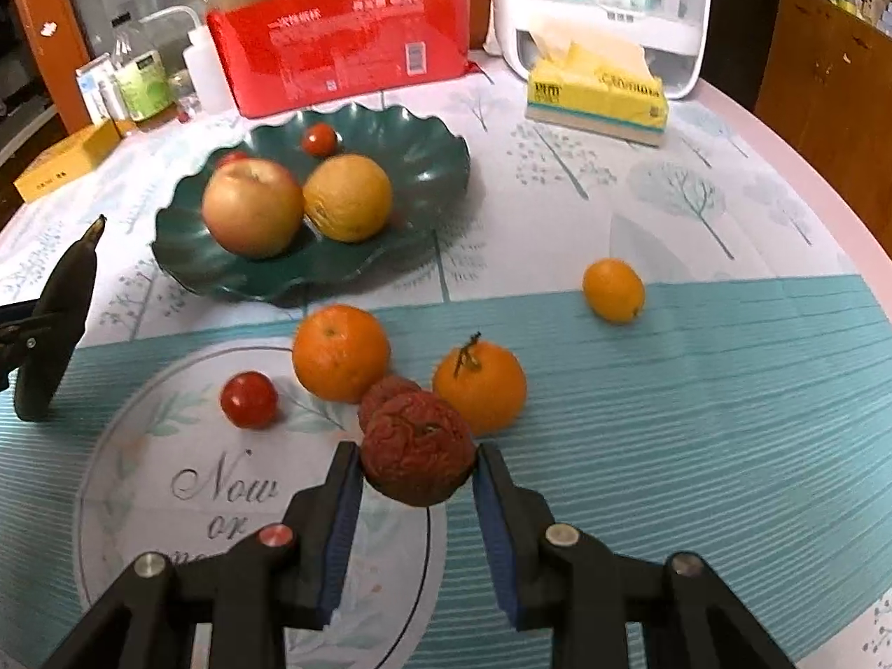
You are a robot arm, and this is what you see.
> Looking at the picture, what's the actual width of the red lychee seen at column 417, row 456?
3 cm.
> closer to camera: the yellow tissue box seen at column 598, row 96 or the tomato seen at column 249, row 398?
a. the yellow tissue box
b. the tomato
b. the tomato
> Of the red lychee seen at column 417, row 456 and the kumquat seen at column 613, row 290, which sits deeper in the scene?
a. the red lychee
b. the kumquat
b. the kumquat
